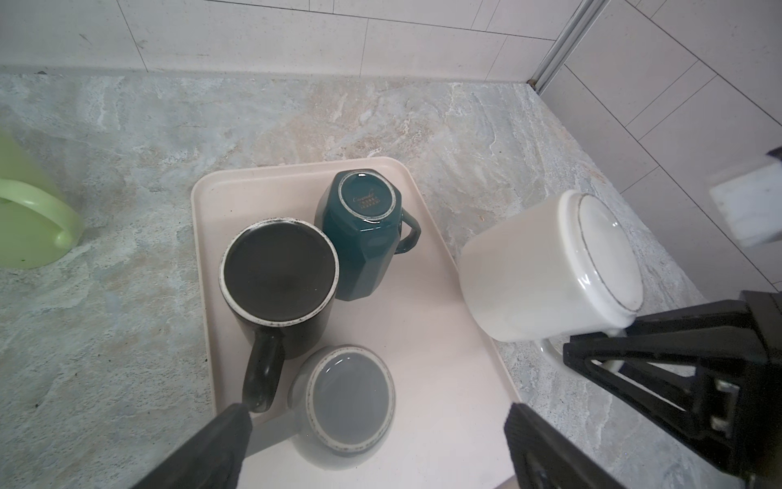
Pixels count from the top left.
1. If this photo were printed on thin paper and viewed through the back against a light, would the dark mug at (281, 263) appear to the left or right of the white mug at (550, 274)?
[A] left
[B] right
B
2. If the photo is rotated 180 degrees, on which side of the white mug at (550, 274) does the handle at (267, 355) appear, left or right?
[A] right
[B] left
A
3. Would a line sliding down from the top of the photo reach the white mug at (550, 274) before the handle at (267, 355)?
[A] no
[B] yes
B
